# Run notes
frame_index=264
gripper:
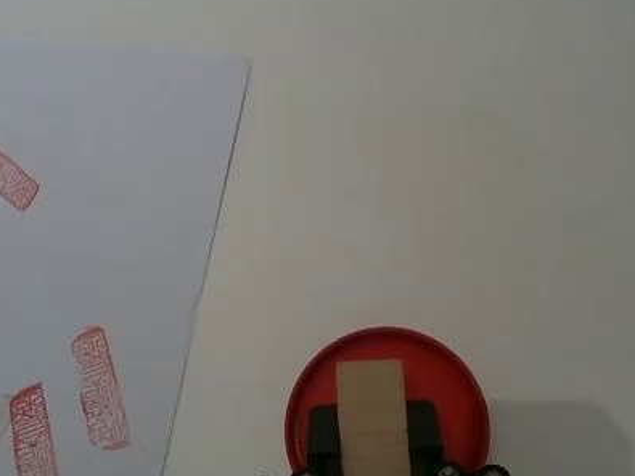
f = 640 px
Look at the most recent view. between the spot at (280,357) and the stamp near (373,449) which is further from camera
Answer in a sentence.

Between the spot at (280,357) and the stamp near (373,449), the one lying at greater depth is the spot at (280,357).

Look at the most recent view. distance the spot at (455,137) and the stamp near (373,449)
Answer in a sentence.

The Euclidean distance from the spot at (455,137) to the stamp near (373,449) measures 0.130 metres.

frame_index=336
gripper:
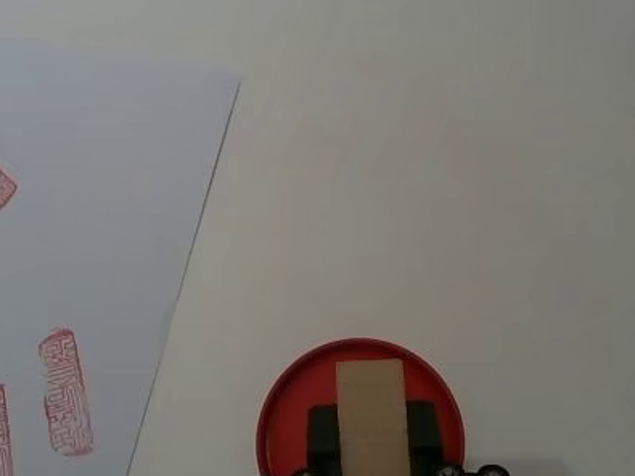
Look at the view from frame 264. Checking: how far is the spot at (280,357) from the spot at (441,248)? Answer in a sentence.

The straight-line distance between the spot at (280,357) and the spot at (441,248) is 0.068 metres.

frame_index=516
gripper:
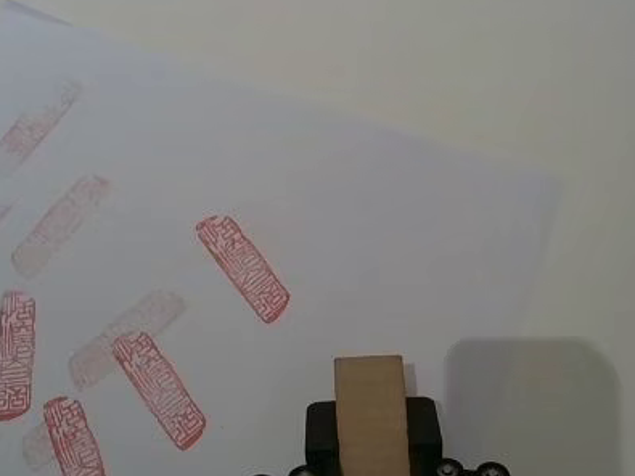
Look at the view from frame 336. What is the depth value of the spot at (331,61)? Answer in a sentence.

The distance between the lens and the spot at (331,61) is 0.267 metres.

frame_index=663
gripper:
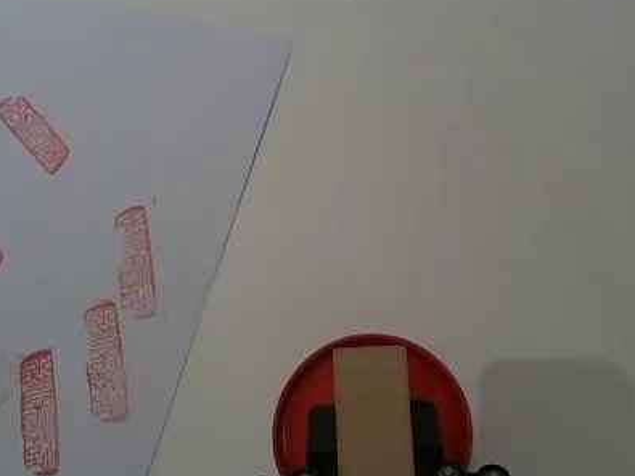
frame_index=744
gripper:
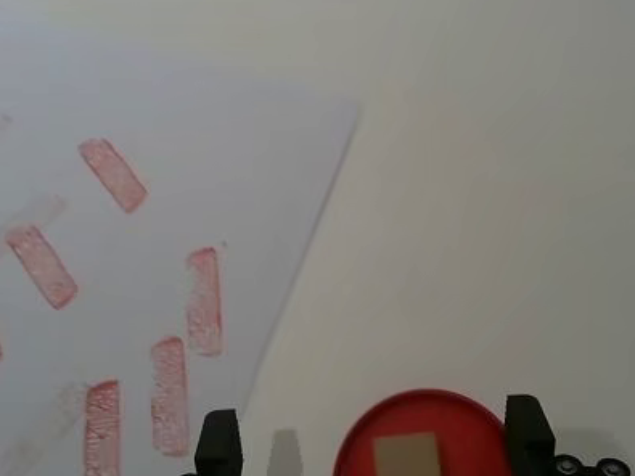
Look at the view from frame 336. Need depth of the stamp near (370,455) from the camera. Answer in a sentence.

Measured from the camera, the stamp near (370,455) is 0.156 metres away.

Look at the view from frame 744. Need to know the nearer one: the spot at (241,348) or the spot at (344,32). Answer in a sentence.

Measured from the camera, the closer of the spot at (241,348) and the spot at (344,32) is the spot at (241,348).

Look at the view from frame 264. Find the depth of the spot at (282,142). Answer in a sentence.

Seen from the camera, the spot at (282,142) lies at a depth of 0.246 metres.

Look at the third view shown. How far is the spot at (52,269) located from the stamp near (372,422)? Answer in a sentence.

The segment joining the spot at (52,269) and the stamp near (372,422) has a length of 0.120 metres.

